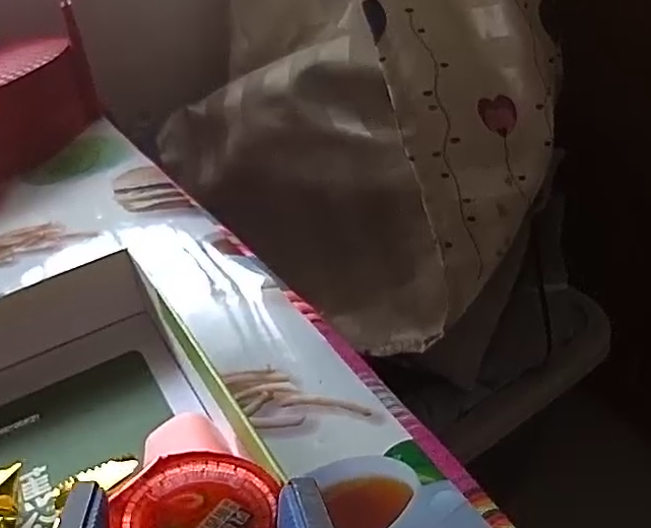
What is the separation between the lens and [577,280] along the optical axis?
2.684ft

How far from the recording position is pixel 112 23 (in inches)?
25.73

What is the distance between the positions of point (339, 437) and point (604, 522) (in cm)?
71.3

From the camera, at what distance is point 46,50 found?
1.560 ft

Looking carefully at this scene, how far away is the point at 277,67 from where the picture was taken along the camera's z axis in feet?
2.077

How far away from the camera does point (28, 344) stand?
0.248 metres

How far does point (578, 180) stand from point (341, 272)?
40.3cm

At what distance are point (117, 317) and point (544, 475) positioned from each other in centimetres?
73.6

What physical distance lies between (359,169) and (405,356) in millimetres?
189

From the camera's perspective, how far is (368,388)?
9.05 inches

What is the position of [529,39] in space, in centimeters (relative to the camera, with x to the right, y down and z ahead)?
(20.4, -21.7, 55.6)

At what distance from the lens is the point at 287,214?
0.642 meters

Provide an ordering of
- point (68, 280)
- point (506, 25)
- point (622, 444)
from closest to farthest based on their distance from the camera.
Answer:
1. point (68, 280)
2. point (506, 25)
3. point (622, 444)

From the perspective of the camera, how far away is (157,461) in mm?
148

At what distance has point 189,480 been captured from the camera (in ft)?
0.487

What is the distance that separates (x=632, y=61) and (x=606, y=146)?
0.419 feet

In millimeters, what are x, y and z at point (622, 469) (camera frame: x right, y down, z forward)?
(447, 277, 806)

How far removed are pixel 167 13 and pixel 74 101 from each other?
26.1cm

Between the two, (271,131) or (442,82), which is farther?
(271,131)

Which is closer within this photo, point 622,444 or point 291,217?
point 291,217

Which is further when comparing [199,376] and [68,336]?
[68,336]

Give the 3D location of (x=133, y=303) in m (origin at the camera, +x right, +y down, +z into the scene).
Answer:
(-0.085, 0.017, 0.266)

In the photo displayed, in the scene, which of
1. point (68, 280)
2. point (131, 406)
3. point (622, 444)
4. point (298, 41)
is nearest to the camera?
point (131, 406)
